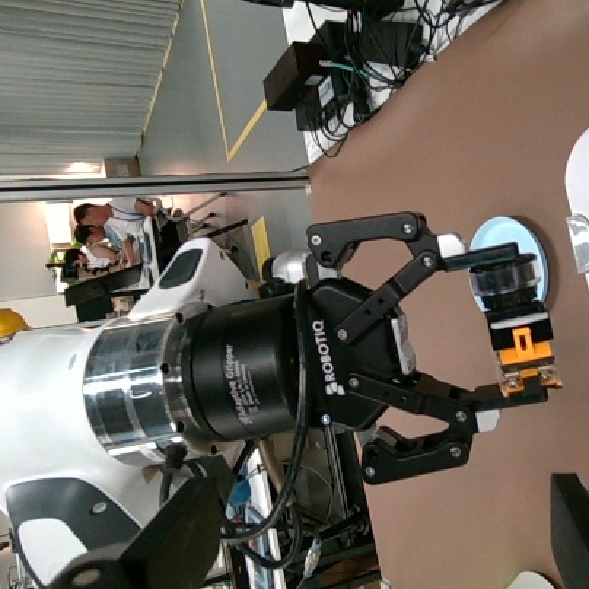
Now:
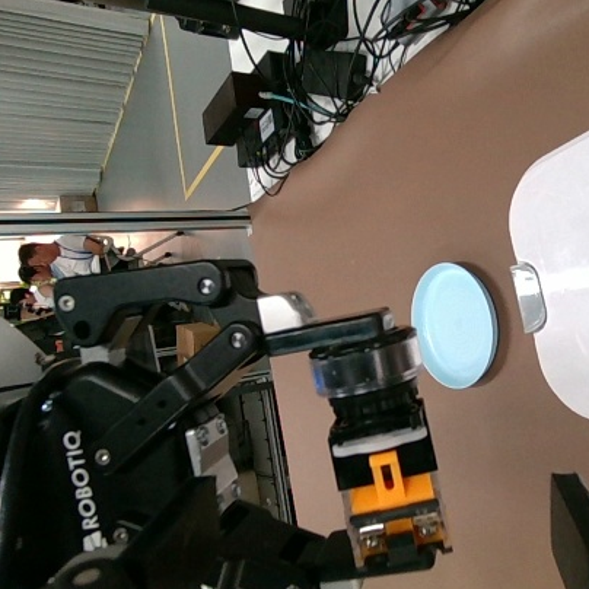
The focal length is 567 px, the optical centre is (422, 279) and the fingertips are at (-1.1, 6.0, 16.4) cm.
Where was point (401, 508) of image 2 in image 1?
[531, 361]
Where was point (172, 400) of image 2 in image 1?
[389, 298]
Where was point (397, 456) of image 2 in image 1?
[529, 330]
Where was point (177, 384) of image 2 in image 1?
[391, 289]
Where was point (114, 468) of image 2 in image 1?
[349, 342]
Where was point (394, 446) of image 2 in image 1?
[528, 323]
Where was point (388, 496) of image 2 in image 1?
[523, 354]
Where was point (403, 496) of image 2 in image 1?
[532, 354]
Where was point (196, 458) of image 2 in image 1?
[397, 336]
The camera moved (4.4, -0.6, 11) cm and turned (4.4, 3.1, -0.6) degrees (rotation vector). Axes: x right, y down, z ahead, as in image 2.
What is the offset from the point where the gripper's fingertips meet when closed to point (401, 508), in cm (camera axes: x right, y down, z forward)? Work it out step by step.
In image 1: (531, 361)
Lens distortion: small
With the camera's turn undone = (531, 361) rotated by (-4.4, -3.1, 0.6) degrees = (500, 406)
Disparity in y = 406 − 508 = -102 px
Pixels from centre = 406 − 279 = 127 px
Depth = (focal length × move down − pixels from centre × move ahead) ÷ disparity = (567 × (-0.6) − 127 × 11) ÷ (-102) = (-340.2 − 1397) ÷ (-102) = -1737.2 ÷ (-102) = 17.0 cm
Right of the camera = (x − centre x) × depth ÷ focal length = (401 − 422) × 17.0 ÷ 567 = -0.6 cm
Down from the camera = (y − centre y) × depth ÷ focal length = (508 − 279) × 17.0 ÷ 567 = 6.9 cm
Offset = (right, down, depth) − fingertips = (-0.6, 6.9, 17.0) − (-1.1, 6.0, 16.4) = (0.5, 0.9, 0.6) cm
Between the fingers? maybe
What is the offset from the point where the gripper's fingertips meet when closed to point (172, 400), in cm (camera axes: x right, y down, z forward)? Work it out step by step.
In image 1: (389, 298)
Lens distortion: small
With the camera's turn undone = (389, 298) rotated by (-4.4, -3.1, 0.6) degrees = (357, 341)
Disparity in x = 357 − 172 = 185 px
Pixels from centre = 357 − 422 = -65 px
Depth = (focal length × move right − pixels from centre × move ahead) ÷ disparity = (567 × 4.4 − (-65) × 11) ÷ 185 = (2494.8 − (-715)) ÷ 185 = 3209.8 ÷ 185 = 17.4 cm
Right of the camera = (x − centre x) × depth ÷ focal length = (172 − 422) × 17.4 ÷ 567 = -7.7 cm
Down from the camera = (y − centre y) × depth ÷ focal length = (400 − 279) × 17.4 ÷ 567 = 3.7 cm
Offset = (right, down, depth) − fingertips = (-7.7, 3.7, 17.4) − (-1.1, 6.0, 16.4) = (-6.6, -2.3, 1.0) cm
Between the fingers? no
